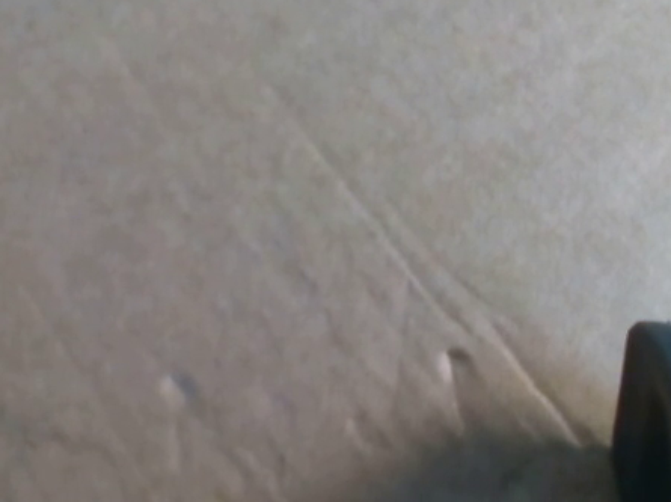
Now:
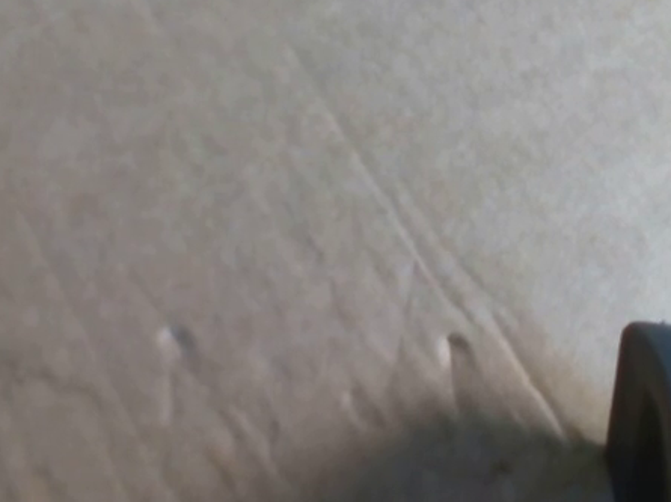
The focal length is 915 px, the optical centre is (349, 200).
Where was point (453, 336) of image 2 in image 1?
[453, 351]
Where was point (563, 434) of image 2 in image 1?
[572, 436]
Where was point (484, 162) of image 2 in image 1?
[471, 171]
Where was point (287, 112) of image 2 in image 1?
[269, 149]
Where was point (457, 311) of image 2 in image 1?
[455, 325]
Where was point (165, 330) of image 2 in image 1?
[167, 380]
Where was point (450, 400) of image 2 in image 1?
[454, 414]
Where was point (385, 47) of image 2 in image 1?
[362, 71]
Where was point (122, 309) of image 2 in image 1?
[125, 364]
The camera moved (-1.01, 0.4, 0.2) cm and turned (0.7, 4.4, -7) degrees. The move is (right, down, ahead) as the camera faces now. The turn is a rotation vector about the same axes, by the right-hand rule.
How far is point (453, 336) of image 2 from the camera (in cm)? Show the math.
In image 1: (453, 351)
Lens distortion: small
Corrected for the turn = (453, 351) rotated by (-0.7, -4.4, 7) degrees = (363, 369)
Parallax in x = 363 - 453 = -90 px
Pixels from centre = 363 - 349 = 14 px
Depth = (focal length * move right - pixels from centre * move ahead) / parallax = (915 * (-1.01) - 14 * 0.2) / (-90) = (-924.15 - 2.8) / (-90) = -926.95 / (-90) = 10.3 cm
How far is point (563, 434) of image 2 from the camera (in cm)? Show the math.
In image 1: (572, 436)
Lens distortion: small
Corrected for the turn = (572, 436) rotated by (-0.7, -4.4, 7) degrees = (469, 465)
Parallax in x = 469 - 563 = -94 px
Pixels from centre = 469 - 349 = 120 px
Depth = (focal length * move right - pixels from centre * move ahead) / parallax = (915 * (-1.01) - 120 * 0.2) / (-94) = (-924.15 - 24) / (-94) = -948.15 / (-94) = 10.1 cm
